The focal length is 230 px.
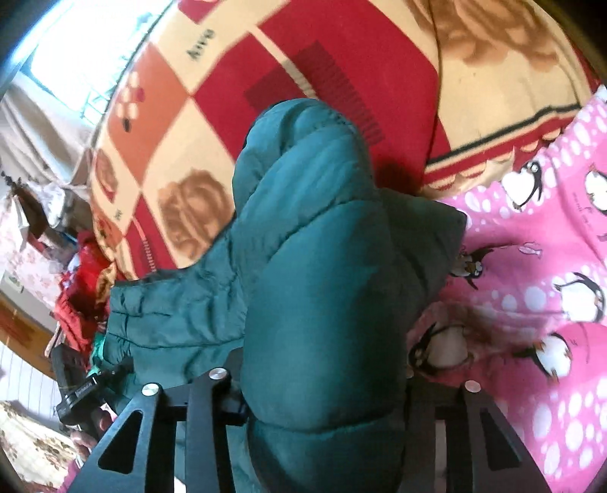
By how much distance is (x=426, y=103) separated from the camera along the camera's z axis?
6.12 inches

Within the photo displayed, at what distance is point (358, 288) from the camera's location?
0.07 meters

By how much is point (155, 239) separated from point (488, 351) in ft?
1.90

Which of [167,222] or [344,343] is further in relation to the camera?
[167,222]

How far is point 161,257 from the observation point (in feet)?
1.50

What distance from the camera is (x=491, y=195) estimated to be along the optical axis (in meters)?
0.15

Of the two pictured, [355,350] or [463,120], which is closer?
[355,350]

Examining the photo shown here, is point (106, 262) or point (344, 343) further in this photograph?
point (106, 262)

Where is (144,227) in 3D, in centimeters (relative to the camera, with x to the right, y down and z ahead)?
(-38.3, -9.9, 45.5)

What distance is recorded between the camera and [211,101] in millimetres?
230

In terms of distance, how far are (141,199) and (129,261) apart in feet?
0.90

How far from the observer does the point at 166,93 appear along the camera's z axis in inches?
9.31

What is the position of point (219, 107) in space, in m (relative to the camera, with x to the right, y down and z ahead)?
(-0.111, -0.208, 0.232)

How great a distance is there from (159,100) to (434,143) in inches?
15.45

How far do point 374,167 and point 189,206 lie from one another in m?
0.29

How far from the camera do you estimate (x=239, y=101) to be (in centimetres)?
22.1

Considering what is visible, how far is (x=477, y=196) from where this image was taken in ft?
0.52

